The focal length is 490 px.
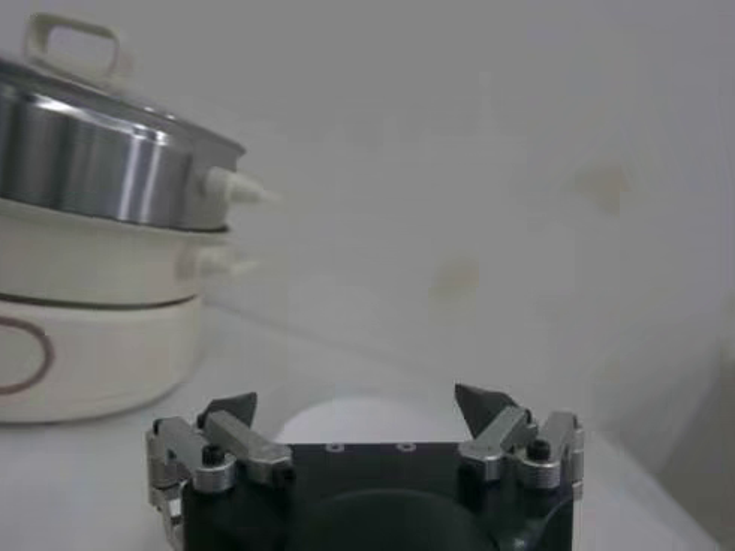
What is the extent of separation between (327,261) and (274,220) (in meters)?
0.096

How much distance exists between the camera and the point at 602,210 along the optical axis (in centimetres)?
68.4

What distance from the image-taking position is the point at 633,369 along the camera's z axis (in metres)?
0.706

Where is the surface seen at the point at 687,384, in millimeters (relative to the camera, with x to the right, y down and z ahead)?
(441, 150, 704)

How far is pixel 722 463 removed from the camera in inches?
28.01

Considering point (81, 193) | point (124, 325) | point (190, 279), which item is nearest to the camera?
point (81, 193)

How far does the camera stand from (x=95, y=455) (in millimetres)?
315

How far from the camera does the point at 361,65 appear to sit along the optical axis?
2.239 feet

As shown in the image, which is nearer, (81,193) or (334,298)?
(81,193)

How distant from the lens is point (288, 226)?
0.713 meters

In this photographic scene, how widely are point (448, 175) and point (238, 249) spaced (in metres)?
0.318

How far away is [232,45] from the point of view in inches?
27.95

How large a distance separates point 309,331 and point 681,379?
0.525 meters

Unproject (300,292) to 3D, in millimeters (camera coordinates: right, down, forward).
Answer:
(-101, 26, 721)

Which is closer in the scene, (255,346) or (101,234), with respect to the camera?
(101,234)

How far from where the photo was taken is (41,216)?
27.5cm

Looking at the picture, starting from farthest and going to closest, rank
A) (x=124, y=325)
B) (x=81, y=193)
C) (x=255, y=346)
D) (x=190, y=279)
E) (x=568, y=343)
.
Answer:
(x=568, y=343) > (x=255, y=346) > (x=190, y=279) > (x=124, y=325) > (x=81, y=193)

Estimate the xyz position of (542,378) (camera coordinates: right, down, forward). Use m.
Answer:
(0.247, 0.146, 0.715)

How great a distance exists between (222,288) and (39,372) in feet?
1.414

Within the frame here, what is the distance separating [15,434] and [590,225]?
0.677 meters

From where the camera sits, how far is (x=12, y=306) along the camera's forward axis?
283 mm

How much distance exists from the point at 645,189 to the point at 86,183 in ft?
2.190

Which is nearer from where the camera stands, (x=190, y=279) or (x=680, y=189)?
(x=190, y=279)
